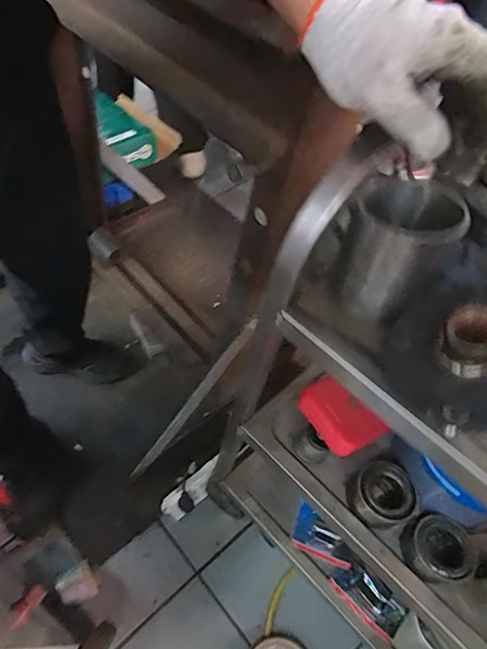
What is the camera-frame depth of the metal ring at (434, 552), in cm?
54.8
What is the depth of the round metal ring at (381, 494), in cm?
58.3
